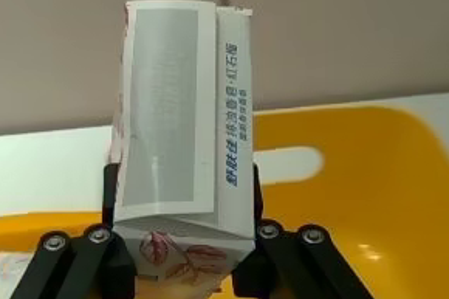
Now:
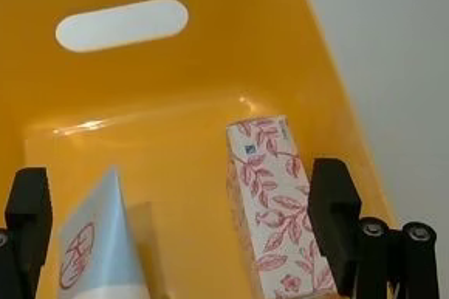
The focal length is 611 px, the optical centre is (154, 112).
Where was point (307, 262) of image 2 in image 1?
out of view
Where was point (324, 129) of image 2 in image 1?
out of view
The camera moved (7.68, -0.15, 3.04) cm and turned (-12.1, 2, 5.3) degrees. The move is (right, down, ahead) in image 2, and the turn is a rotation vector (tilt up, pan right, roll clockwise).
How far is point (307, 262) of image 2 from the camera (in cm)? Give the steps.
In image 1: out of view, so can't triangulate
Depth by eye ≈ 29.1 cm
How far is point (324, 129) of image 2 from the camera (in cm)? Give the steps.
In image 1: out of view, so can't triangulate
Depth by eye ≈ 30.5 cm
